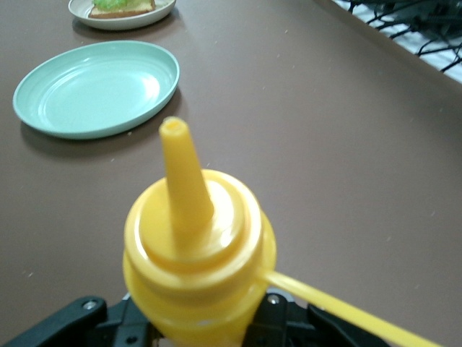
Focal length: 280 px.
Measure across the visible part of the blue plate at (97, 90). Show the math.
True size ≈ 19.2 cm
Opposite edges: (15, 111), (179, 70)
Size in the image = √((179 − 15)² + (111 − 70)²) = 169 px
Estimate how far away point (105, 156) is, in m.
0.299
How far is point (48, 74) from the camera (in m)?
0.373
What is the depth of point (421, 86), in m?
0.373
